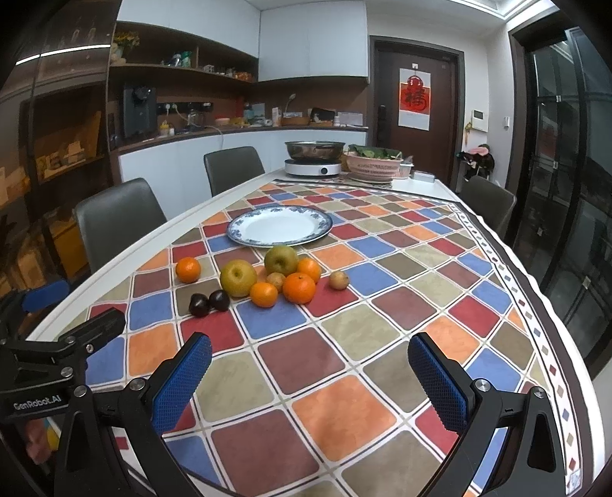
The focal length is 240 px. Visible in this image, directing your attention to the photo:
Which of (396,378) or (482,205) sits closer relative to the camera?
(396,378)

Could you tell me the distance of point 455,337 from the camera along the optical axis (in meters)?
0.23

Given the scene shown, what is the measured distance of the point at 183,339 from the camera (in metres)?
0.23

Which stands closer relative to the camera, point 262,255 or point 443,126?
point 262,255

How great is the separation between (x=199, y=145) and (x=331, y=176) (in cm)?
83.6

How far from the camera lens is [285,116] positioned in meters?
2.09

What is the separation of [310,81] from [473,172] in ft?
5.59

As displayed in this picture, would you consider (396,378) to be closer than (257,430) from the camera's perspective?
No

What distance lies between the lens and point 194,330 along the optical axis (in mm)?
245

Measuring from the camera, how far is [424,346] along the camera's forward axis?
0.291ft

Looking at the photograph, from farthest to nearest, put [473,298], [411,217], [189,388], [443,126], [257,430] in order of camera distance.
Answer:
1. [443,126]
2. [411,217]
3. [473,298]
4. [257,430]
5. [189,388]

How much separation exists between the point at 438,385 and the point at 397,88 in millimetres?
2655

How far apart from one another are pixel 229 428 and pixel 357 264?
295mm

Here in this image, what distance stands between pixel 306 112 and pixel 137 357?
2431mm

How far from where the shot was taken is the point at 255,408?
16.7cm

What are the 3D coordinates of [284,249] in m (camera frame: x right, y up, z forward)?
(-0.029, -0.001, 0.323)

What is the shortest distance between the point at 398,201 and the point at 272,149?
172.5 cm

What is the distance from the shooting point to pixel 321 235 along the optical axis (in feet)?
1.41

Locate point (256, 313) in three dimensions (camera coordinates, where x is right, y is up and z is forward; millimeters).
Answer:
(-60, -78, 275)

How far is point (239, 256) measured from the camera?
1.296 feet

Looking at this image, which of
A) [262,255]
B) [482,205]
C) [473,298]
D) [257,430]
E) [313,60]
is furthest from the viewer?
[313,60]

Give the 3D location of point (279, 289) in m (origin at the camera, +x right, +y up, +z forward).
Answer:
(-0.033, -0.052, 0.299)

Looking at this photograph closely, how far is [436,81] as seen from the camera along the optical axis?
172.7 centimetres
